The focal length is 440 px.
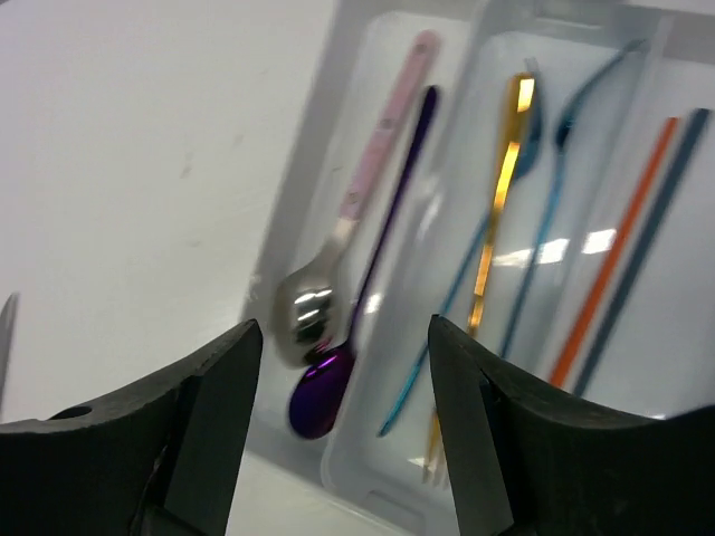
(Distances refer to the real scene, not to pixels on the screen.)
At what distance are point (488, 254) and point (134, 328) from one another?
243 mm

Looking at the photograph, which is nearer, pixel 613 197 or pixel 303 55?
pixel 613 197

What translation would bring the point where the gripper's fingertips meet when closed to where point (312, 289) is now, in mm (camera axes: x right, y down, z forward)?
(-22, -9, 104)

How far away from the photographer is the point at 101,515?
0.063 m

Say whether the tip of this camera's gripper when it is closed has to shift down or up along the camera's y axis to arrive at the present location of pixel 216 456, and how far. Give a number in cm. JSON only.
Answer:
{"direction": "down", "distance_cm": 2.4}

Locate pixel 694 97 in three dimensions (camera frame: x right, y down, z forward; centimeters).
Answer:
(15.5, -8.1, 20.3)

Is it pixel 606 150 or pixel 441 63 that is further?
pixel 441 63

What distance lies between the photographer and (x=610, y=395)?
0.213 m

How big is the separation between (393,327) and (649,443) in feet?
0.668

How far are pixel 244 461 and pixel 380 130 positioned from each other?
22.0cm

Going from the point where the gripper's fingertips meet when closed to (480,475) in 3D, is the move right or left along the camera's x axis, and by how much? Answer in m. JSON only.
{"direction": "right", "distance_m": 0.030}

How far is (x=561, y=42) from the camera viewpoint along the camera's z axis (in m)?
0.218

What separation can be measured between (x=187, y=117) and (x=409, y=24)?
0.158 metres

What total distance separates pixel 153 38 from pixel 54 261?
18.1 centimetres

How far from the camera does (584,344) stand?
0.707ft

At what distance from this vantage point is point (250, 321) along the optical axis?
5.63 inches

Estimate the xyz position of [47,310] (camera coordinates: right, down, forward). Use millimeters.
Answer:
(-238, 30, 333)

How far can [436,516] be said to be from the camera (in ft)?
0.770

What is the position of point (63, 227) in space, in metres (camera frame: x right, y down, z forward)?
(-0.224, -0.033, 0.330)

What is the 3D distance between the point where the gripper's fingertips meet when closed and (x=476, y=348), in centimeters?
5.0

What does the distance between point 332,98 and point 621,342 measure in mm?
201

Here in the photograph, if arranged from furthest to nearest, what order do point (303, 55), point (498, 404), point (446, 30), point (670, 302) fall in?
point (303, 55) > point (446, 30) > point (670, 302) > point (498, 404)

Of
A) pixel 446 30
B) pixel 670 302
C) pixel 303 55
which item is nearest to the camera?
pixel 670 302

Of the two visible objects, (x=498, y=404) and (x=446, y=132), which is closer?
(x=498, y=404)

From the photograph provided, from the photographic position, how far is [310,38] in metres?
0.270

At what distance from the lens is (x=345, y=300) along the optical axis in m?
0.249

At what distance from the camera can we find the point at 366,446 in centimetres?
24.9
